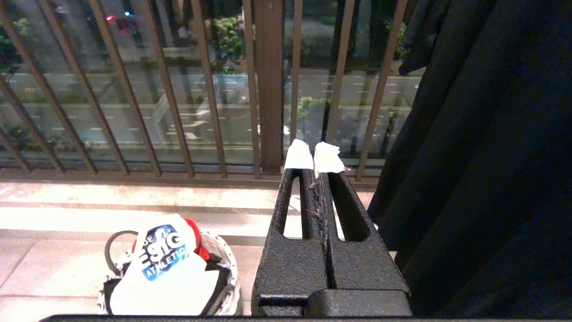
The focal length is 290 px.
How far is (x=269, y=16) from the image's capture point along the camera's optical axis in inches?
29.54

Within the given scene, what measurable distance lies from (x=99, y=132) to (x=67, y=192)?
31.5cm

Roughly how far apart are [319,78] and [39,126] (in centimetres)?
100.9

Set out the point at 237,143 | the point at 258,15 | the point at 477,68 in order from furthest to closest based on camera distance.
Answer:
the point at 237,143, the point at 258,15, the point at 477,68

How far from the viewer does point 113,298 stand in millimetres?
748

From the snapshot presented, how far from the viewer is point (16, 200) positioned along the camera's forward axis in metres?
1.116

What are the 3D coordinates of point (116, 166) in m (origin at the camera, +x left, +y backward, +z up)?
(0.677, -1.155, -0.018)

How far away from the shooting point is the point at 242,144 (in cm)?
109.3

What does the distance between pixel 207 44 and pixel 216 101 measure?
7.63 inches

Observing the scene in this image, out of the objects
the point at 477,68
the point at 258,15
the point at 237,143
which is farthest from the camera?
the point at 237,143

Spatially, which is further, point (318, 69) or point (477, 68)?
point (318, 69)

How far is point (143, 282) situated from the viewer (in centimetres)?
72.9

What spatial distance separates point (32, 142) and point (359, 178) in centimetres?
125.1

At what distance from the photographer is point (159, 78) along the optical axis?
895 millimetres

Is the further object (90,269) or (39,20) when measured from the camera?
(90,269)

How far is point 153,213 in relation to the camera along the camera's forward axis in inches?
45.93

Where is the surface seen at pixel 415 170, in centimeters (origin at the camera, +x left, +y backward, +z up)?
(-21.4, -47.4, -1.5)

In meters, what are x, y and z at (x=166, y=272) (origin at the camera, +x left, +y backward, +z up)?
(0.319, -0.770, -0.295)

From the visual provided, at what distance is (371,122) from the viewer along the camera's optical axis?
0.981 m

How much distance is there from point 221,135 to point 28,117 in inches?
25.75

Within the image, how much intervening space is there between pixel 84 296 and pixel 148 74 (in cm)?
91.5

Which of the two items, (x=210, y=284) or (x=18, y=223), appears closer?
(x=210, y=284)

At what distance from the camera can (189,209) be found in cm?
111.7
